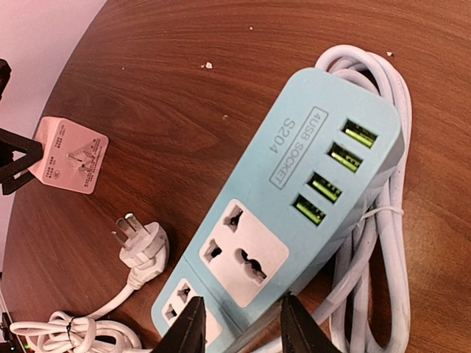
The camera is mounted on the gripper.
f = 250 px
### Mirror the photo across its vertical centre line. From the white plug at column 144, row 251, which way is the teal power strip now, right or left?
Left

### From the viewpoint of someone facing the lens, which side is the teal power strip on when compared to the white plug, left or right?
Left

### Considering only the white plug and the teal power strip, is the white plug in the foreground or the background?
The background

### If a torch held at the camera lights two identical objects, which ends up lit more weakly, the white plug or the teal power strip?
The white plug

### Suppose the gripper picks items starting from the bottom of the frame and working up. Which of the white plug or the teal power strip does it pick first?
The white plug

